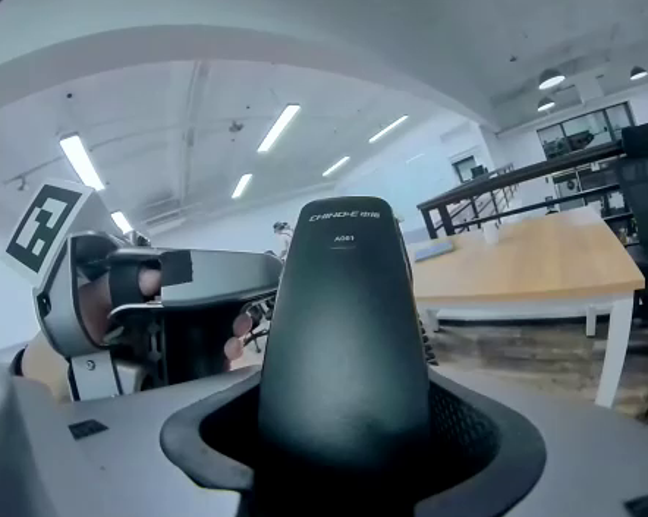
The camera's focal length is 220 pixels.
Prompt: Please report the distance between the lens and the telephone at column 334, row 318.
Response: I'd estimate 90 millimeters.

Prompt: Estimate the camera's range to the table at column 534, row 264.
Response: Its depth is about 493 millimeters.

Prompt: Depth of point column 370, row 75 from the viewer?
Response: The camera is 1482 millimeters from point column 370, row 75.

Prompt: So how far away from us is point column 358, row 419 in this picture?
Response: 68 millimeters, roughly.

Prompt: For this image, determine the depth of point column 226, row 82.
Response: Somewhere near 2498 millimeters.

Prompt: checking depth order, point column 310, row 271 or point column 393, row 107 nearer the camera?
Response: Going with point column 310, row 271.

